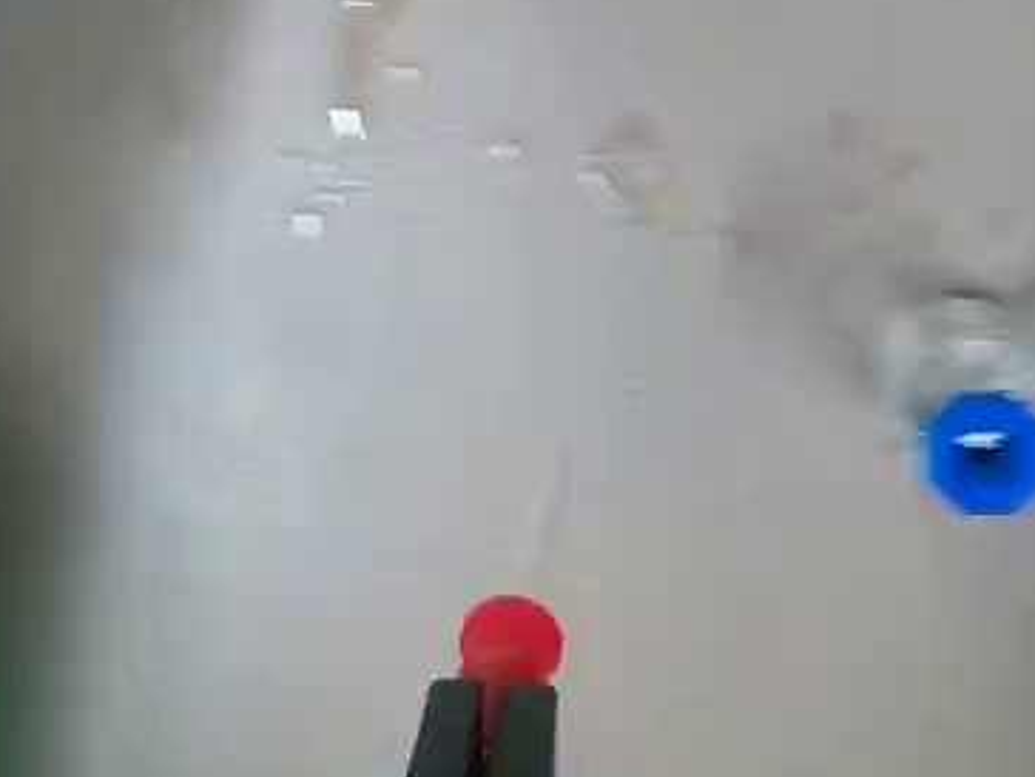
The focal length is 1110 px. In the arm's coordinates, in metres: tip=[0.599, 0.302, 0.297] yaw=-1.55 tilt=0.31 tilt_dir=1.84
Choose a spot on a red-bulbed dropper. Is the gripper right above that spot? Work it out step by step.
Red-bulbed dropper: pixel (513, 638)
Going straight down, the gripper lands at: (763, 351)
Gap right in the image ≈ -0.003 m
Gap up in the image ≈ 0.006 m, after correcting for the viewing angle (in raw pixels, the point is below the landing spot)
Image right, in the arm's axes = (cos(yaw), sin(yaw)) = (cos(-1.55), sin(-1.55)) = (0.021, -1.000)
Image up, in the arm's axes = (-sin(yaw), cos(yaw)) = (1.000, 0.021)
Move = gap right * image right + gap up * image up = -0.003 * (0.021, -1.000) + 0.006 * (1.000, 0.021) = (0.006, 0.003) m
Target = tip + move = (0.599, 0.302) + (0.006, 0.003) = (0.605, 0.305) m
Length of the move = sqrt(0.006^2 + 0.003^2) = 0.007 m
Lined up (within 0.02 m)? 0.007 < 0.02, so yes
